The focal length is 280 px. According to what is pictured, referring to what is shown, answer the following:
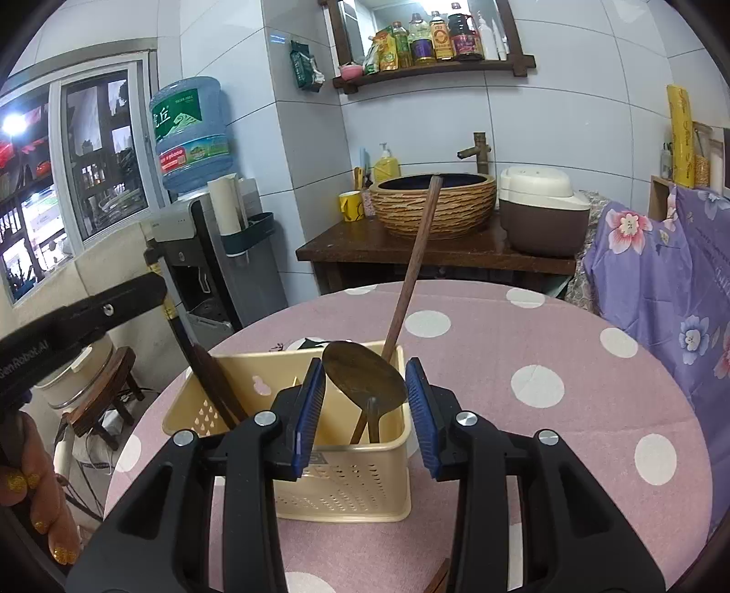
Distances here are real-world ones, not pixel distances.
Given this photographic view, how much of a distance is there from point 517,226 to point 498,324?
11.28 inches

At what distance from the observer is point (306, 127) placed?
82.6 centimetres

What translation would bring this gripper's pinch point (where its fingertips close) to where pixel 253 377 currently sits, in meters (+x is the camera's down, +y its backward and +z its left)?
(0.021, -0.052, 0.080)

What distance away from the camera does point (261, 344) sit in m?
0.44

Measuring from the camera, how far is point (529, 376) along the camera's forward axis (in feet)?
0.96

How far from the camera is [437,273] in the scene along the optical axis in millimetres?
716

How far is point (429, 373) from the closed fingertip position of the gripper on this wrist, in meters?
0.23

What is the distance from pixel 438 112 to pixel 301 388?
3.539ft

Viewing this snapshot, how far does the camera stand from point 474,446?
6.5 centimetres

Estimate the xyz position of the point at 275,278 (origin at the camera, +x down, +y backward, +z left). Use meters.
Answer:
(-0.061, -1.022, 0.342)

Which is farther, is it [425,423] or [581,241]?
[581,241]

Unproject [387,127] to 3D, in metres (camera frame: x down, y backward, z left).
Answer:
(-0.657, -0.965, -0.084)

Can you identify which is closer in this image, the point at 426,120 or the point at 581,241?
the point at 581,241

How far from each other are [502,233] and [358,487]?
2.449 ft

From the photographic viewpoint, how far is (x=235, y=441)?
0.214 ft

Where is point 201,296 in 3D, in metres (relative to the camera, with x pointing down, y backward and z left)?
(0.006, -0.937, 0.625)

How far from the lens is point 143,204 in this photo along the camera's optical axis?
78.4 cm

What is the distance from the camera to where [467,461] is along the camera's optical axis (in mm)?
63

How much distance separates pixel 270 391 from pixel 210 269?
70.8 centimetres

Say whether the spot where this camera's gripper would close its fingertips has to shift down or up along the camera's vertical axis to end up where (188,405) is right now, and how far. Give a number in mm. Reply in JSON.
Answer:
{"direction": "down", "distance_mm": 37}

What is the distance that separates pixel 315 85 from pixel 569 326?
3.204 feet

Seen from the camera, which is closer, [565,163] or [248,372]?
[248,372]

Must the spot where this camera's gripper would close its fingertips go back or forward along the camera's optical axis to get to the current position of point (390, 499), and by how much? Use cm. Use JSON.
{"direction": "forward", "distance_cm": 2.4}

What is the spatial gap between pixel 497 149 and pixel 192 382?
108.2 cm

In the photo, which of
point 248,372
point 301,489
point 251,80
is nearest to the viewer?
point 301,489

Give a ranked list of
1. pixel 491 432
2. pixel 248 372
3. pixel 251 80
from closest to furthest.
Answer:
pixel 491 432 → pixel 248 372 → pixel 251 80

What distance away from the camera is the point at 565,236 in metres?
0.49
